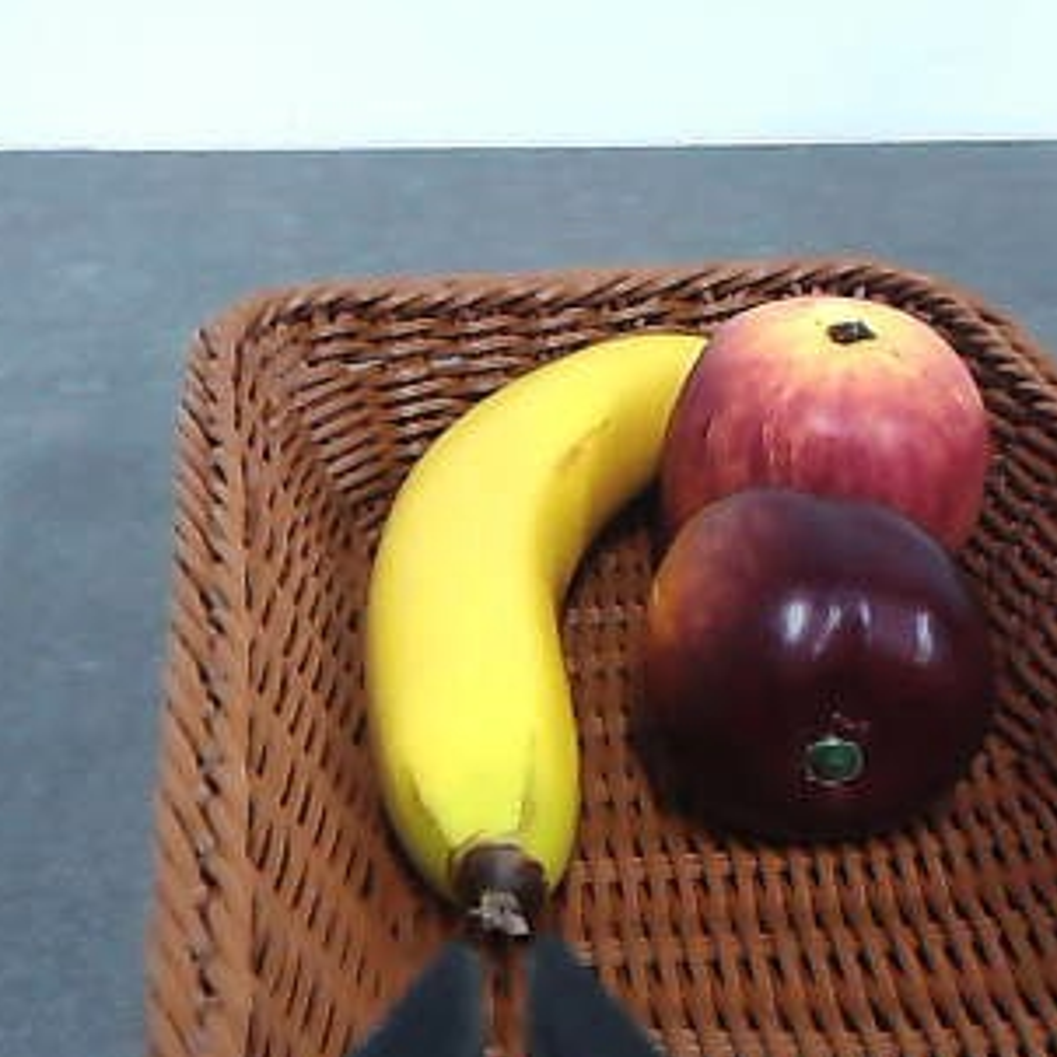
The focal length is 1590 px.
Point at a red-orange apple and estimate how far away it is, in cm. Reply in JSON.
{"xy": [841, 397], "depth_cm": 32.4}
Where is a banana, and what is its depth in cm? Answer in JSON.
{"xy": [498, 509], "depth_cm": 33.0}
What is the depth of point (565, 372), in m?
0.373
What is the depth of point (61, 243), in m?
0.604
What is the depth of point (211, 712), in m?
0.255
